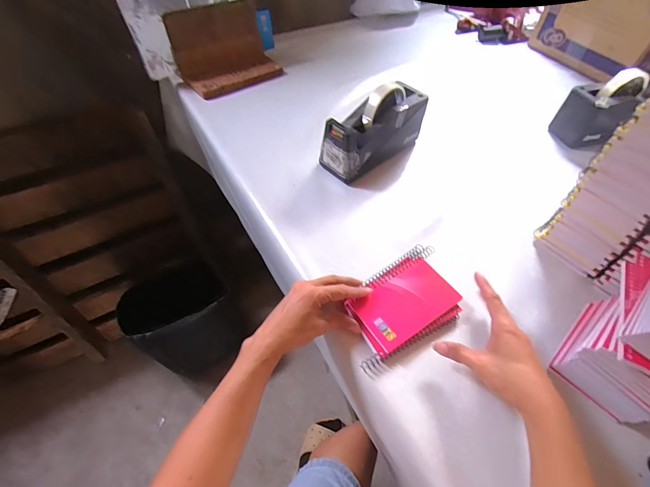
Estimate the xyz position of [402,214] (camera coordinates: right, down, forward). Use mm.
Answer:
(127, -46, 522)

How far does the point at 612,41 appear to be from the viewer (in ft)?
2.383

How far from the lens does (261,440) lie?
3.232ft

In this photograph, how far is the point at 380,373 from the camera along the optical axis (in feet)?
1.196

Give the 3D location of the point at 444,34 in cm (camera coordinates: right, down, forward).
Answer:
(33.8, -58.5, 92.3)

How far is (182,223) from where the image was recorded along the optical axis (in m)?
1.093

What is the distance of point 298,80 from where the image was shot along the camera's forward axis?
0.770 m

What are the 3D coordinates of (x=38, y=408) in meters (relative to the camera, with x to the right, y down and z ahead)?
(-0.913, 0.533, 1.033)

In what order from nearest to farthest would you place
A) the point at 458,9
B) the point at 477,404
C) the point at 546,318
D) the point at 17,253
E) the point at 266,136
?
the point at 477,404
the point at 546,318
the point at 266,136
the point at 17,253
the point at 458,9

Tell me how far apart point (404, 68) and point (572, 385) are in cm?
76.4

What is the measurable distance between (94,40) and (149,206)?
1.444ft

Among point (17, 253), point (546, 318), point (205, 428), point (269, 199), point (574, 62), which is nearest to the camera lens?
point (205, 428)

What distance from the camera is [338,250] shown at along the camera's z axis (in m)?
0.479

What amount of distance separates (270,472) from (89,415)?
0.624 metres

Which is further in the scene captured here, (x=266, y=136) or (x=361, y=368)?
(x=266, y=136)

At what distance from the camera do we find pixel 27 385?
1047 millimetres

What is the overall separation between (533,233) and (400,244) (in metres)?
0.214

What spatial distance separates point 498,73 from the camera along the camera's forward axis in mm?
805

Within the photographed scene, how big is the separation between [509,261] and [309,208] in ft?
1.037

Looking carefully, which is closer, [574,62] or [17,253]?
[574,62]

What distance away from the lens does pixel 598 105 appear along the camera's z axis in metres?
0.573

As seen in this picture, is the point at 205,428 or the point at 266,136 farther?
the point at 266,136

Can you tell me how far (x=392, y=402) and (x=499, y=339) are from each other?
0.438 ft
